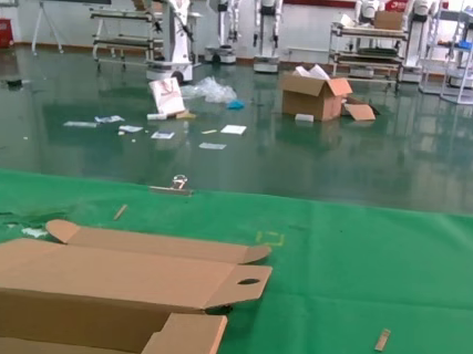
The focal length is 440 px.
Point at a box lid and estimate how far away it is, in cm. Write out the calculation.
Position in the image: (71, 233)
Edge pixels: (48, 230), (264, 257)
Size in pixels = √((264 − 48)² + (257 − 230)²) = 218 px
True size ≈ 29.2 cm
Distance = focal length × true size ÷ size in pixels = 440 × 29.2 ÷ 218 = 58.9 cm
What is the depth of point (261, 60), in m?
5.946
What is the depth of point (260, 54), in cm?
590.0
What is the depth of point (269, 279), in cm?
53.0
